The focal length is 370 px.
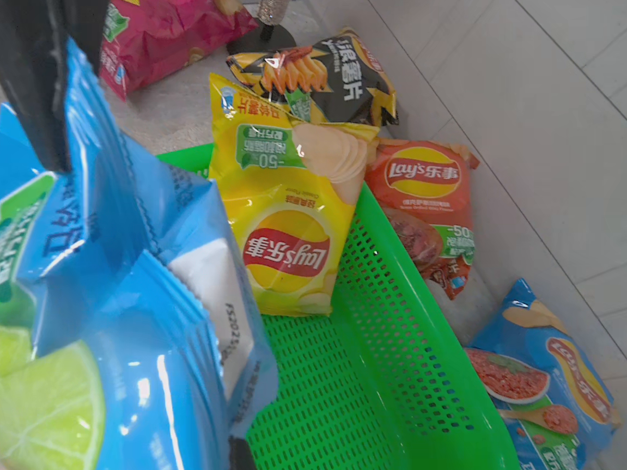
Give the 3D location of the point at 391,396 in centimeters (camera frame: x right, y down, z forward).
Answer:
(7.5, 15.5, 40.4)

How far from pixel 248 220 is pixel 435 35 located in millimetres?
370

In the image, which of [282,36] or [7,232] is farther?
[282,36]

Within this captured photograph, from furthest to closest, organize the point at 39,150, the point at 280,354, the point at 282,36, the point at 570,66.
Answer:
the point at 282,36 → the point at 570,66 → the point at 280,354 → the point at 39,150

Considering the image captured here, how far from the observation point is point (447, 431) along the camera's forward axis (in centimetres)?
36.8

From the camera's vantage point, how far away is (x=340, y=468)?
0.36 metres

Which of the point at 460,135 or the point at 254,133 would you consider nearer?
the point at 254,133

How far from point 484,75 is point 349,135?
24.8 centimetres

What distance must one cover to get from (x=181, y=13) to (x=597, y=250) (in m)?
0.54

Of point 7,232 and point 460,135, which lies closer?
point 7,232

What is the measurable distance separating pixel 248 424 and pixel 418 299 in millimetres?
291

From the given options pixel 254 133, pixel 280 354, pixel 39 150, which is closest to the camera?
pixel 39 150

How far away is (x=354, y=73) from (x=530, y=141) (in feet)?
0.69

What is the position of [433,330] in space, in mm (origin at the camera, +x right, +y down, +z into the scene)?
(102, 81, 362)

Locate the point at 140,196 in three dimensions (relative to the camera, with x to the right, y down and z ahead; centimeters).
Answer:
(-4.4, -0.9, 8.7)

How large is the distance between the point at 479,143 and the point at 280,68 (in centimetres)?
26.6

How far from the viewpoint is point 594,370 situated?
49.1 cm

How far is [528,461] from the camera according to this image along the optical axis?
36.7 cm

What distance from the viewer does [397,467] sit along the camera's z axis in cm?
38.5

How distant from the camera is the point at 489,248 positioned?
1.804 feet

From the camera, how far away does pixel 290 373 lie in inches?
15.18

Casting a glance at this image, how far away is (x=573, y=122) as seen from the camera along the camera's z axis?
1.474 feet

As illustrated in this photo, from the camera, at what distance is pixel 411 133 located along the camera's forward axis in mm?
602
